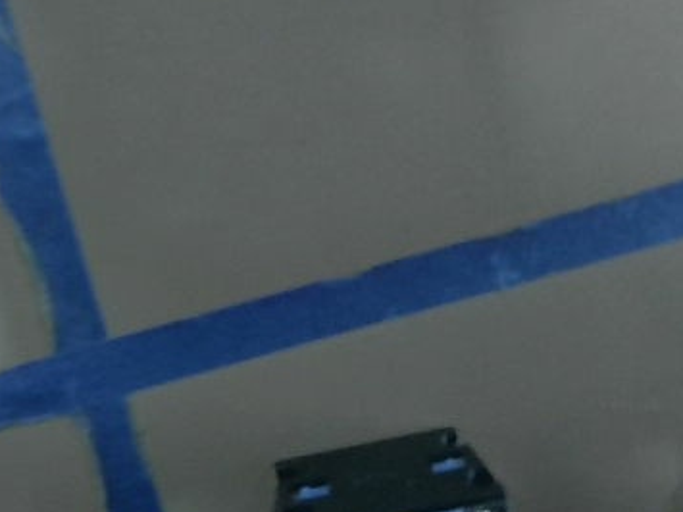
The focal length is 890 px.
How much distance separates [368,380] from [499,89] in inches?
2.12

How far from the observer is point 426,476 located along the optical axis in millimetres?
143

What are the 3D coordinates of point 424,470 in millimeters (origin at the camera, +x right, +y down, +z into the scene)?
(13, 35, 145)

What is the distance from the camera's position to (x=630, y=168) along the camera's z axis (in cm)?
15.6

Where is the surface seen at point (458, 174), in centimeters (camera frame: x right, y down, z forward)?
(2.0, -1.4, 15.2)

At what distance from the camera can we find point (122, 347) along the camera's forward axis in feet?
0.486

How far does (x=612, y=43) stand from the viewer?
152 mm

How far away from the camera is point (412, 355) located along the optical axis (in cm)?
15.6

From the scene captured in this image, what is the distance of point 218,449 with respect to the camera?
153 mm

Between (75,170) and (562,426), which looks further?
(562,426)

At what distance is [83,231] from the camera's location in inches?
5.66

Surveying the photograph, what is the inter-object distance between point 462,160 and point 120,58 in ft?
0.192

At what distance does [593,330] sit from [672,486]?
0.113 ft

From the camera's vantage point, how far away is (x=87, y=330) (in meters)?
0.147

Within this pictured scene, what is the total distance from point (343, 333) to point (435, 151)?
3.5 cm

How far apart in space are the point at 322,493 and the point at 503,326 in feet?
0.142

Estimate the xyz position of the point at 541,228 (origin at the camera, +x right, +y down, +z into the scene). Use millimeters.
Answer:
(34, -5, 155)

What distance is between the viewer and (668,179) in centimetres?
15.7

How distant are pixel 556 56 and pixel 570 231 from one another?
30mm
